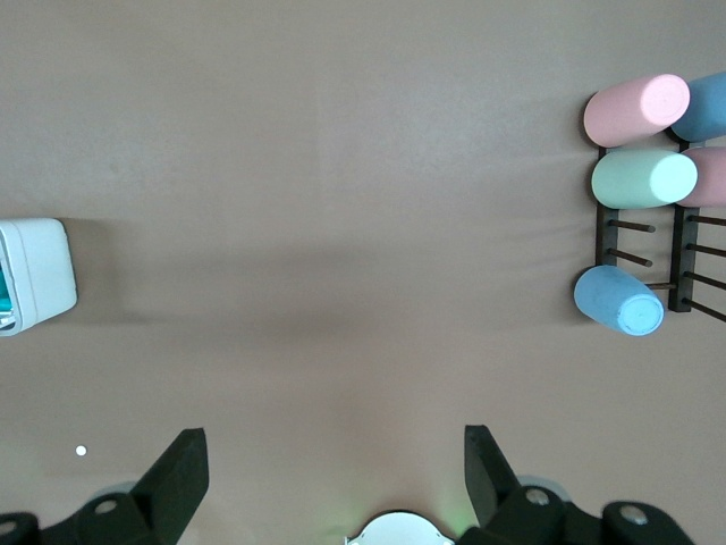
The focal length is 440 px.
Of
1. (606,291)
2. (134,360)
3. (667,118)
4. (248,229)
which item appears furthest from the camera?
(134,360)

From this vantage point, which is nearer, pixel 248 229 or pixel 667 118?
pixel 667 118

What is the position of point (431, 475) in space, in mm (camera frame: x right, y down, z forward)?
(108, 331, 720)

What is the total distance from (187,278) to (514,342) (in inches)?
19.89

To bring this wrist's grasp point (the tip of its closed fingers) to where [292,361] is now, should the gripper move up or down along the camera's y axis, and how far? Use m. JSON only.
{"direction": "down", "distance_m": 0.077}

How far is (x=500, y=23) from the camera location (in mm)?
578

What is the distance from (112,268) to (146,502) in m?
0.65

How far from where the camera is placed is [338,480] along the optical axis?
72.9cm

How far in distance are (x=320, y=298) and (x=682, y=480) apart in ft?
2.14

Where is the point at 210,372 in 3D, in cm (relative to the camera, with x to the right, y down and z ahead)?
(-24.7, 15.7, 69.5)

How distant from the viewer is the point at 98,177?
2.091ft

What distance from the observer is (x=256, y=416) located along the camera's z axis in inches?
27.90

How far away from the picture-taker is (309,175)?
2.053 ft

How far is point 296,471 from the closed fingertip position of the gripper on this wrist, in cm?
63.4

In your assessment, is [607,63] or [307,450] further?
[307,450]

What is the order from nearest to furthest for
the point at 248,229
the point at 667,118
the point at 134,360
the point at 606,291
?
the point at 667,118 < the point at 606,291 < the point at 248,229 < the point at 134,360

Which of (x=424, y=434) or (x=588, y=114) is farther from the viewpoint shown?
(x=424, y=434)

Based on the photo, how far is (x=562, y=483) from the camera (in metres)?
0.71

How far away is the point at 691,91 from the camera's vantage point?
538 mm

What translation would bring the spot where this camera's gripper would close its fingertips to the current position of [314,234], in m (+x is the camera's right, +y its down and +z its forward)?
(-0.064, -0.118, 0.479)

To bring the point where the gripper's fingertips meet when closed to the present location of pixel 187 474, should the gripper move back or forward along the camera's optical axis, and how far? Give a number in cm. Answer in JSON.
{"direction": "back", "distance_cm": 3.2}

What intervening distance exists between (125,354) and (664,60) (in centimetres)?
88.9

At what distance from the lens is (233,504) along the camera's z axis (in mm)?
748

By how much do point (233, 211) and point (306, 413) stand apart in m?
0.34

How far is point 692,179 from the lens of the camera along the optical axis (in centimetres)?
49.1

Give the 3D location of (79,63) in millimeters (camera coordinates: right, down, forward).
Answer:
(-399, -295, 606)

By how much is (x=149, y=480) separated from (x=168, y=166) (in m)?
0.60
